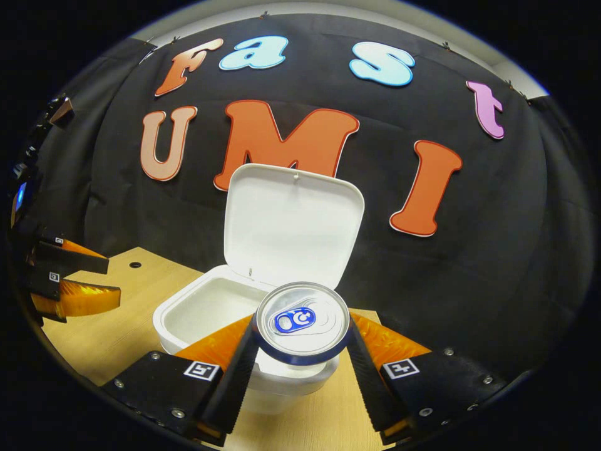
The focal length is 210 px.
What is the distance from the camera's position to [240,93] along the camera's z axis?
0.465 m

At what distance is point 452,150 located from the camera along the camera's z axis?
38.8cm

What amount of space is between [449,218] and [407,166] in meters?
0.209

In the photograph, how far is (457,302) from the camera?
0.519 metres

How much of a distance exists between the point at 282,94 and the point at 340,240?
482mm

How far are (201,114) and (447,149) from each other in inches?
29.60

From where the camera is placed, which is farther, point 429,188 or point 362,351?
point 429,188

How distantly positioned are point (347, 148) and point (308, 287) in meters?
0.441

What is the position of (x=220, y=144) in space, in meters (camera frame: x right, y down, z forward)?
(-0.246, -0.285, 0.536)

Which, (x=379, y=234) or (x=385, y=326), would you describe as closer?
(x=379, y=234)

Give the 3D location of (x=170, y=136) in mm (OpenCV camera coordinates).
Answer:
(-481, -379, 562)

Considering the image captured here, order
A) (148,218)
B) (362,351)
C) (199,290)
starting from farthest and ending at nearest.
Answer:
(148,218)
(199,290)
(362,351)

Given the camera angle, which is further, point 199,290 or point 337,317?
point 199,290

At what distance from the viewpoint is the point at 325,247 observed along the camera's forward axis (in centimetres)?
29.1

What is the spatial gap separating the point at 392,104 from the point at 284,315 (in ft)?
1.855

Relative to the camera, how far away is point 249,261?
32.7 centimetres

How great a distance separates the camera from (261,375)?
0.458 feet

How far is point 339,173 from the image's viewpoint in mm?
496

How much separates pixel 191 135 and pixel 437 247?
88.4cm

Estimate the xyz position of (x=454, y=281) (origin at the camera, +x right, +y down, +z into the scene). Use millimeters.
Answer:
(528, 212, 509)

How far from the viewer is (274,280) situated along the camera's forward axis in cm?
32.7

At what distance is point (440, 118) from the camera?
14.45 inches

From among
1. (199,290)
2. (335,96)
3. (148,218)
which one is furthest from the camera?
(148,218)
